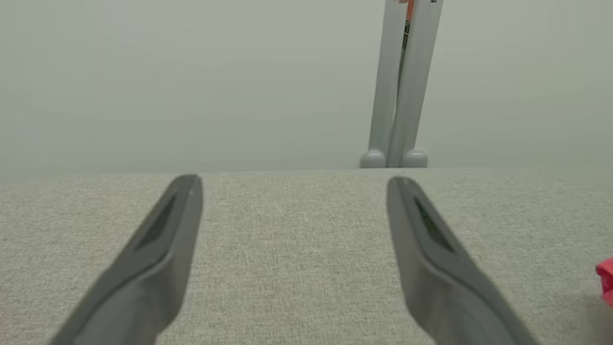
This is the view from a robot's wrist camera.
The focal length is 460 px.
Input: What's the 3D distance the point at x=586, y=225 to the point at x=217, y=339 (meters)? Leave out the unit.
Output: 0.278
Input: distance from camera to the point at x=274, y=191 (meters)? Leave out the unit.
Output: 0.378
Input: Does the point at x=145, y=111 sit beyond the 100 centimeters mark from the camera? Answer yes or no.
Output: no
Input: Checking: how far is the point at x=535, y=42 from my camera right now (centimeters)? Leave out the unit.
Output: 67.0
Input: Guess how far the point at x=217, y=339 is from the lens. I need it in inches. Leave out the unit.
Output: 9.3
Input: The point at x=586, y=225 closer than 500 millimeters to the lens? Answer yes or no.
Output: yes
